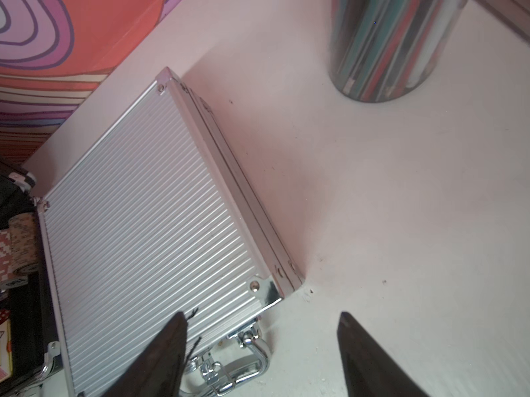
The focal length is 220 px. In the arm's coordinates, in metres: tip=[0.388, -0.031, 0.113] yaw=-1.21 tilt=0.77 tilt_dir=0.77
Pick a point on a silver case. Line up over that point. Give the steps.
Silver case: pixel (160, 239)
Where the gripper would land: (308, 289)
Offset right in the picture: about -0.110 m
Offset up in the picture: about 0.038 m
Picture right, in the arm's axes = (cos(yaw), sin(yaw)) = (cos(-1.21), sin(-1.21)) = (0.353, -0.936)
Picture up, in the arm's axes = (-sin(yaw), cos(yaw)) = (0.936, 0.353)
Move = offset right * picture right + offset up * picture up = -0.110 * (0.353, -0.936) + 0.038 * (0.936, 0.353) = (-0.003, 0.116) m
Goal = tip + move = (0.388, -0.031) + (-0.003, 0.116) = (0.385, 0.085) m
Length of the move = sqrt((-0.003)^2 + 0.116^2) = 0.116 m
Lined up to begin with (within 0.02 m)? 0.116 >= 0.02, so no
